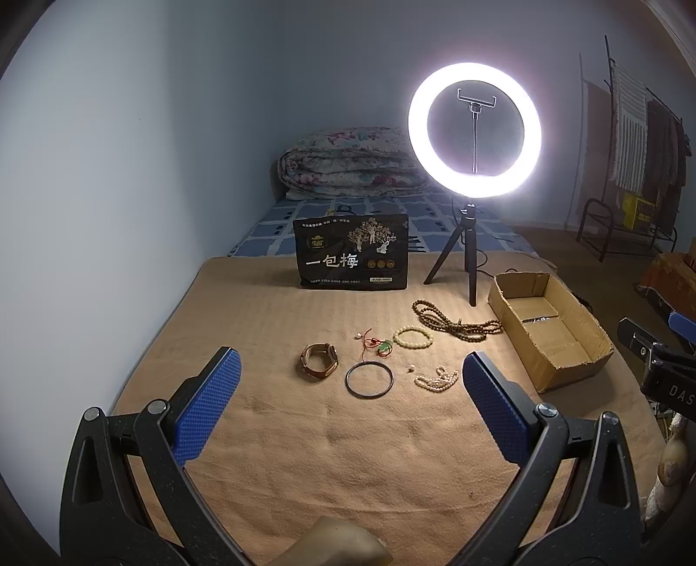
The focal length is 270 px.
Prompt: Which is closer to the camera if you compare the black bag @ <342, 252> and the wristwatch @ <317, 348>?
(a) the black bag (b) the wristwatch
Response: b

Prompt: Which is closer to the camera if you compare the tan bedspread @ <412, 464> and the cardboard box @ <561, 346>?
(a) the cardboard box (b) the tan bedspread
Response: b

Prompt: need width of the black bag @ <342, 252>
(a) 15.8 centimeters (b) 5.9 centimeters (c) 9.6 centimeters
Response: a

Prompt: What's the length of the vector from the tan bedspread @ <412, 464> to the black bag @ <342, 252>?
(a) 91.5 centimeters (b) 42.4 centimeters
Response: b

